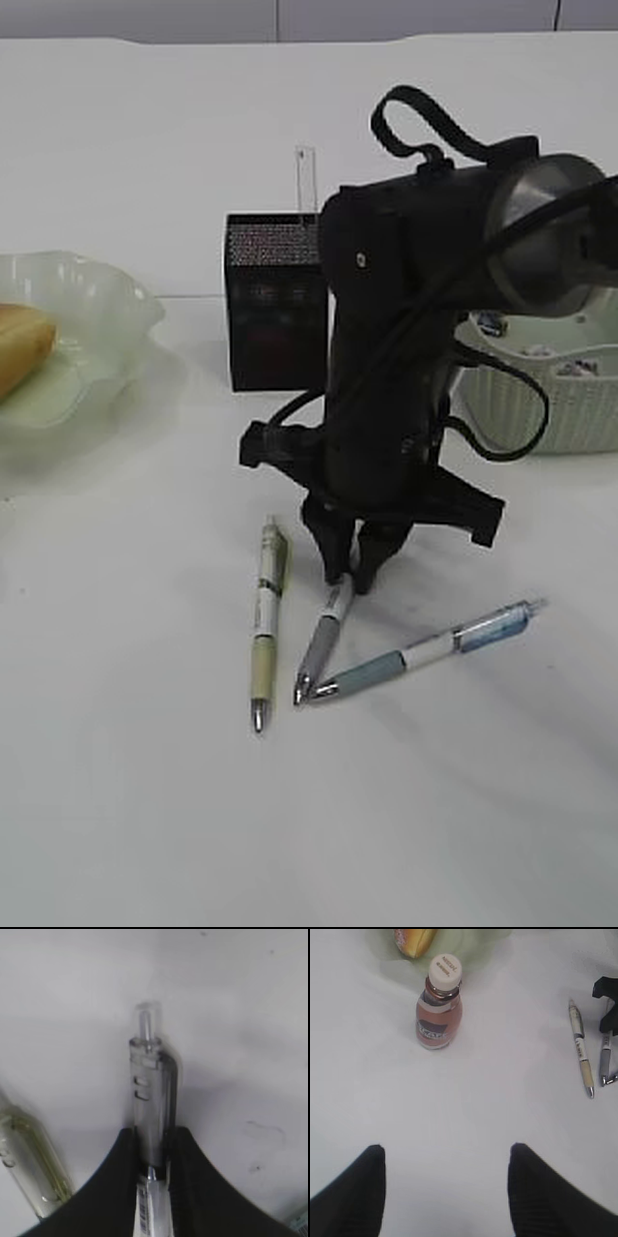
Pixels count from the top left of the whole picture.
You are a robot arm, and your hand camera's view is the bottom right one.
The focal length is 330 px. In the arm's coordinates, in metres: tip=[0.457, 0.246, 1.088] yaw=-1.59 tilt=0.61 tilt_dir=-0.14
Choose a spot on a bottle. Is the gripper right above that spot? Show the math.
Bottle: at (439, 1003)
Spot straight below the gripper: (421, 1163)
Gap right in the picture ≈ 0.011 m
Gap up in the picture ≈ 0.166 m
Picture right, in the arm's axes = (cos(yaw), sin(yaw)) = (cos(-1.59), sin(-1.59)) = (-0.019, -1.000)
Picture up, in the arm's axes = (-sin(yaw), cos(yaw)) = (1.000, -0.019)
Move = gap right * picture right + gap up * picture up = 0.011 * (-0.019, -1.000) + 0.166 * (1.000, -0.019) = (0.166, -0.014) m
Goal = tip + move = (0.457, 0.246) + (0.166, -0.014) = (0.623, 0.232) m
Distance to move = sqrt(0.166^2 + (-0.014)^2) = 0.167 m
Lined up (within 0.02 m)? 0.167 >= 0.02, so no
